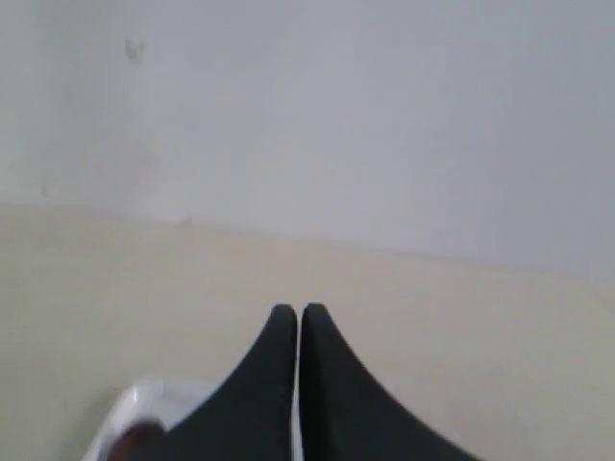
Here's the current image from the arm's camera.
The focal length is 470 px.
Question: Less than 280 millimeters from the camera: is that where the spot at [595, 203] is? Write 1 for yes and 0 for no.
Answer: 0

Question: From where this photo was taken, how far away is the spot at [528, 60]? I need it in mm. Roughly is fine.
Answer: Approx. 616 millimeters

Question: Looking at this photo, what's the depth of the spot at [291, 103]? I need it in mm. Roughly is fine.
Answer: Approx. 653 millimeters

